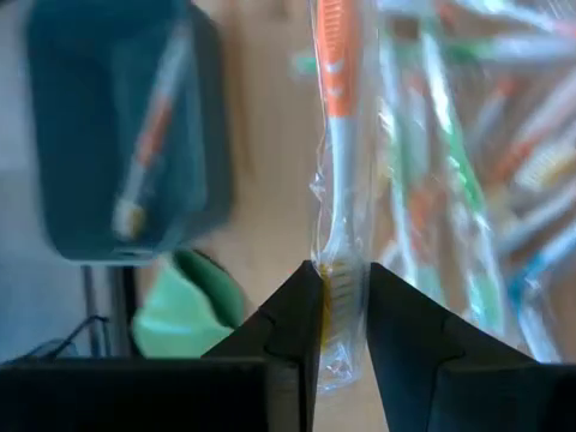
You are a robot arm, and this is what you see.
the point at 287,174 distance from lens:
29.1 centimeters
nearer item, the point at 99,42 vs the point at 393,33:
the point at 393,33
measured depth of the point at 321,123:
27.5 centimeters
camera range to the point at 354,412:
27.7 centimeters
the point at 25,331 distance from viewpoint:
202.7 centimeters
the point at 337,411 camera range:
28.3 centimeters
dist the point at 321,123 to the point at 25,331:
231.1 centimeters
